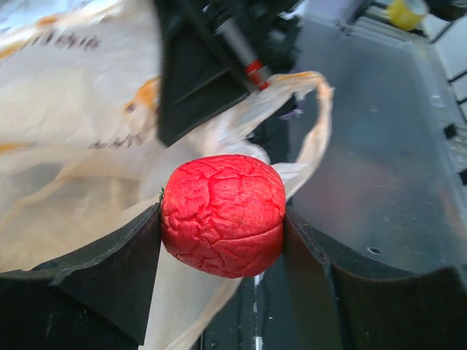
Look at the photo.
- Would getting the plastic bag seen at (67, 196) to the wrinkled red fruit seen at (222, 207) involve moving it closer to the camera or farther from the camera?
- Closer
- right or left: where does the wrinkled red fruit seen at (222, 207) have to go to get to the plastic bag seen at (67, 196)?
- Left
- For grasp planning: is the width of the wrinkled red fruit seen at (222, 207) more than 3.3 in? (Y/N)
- N
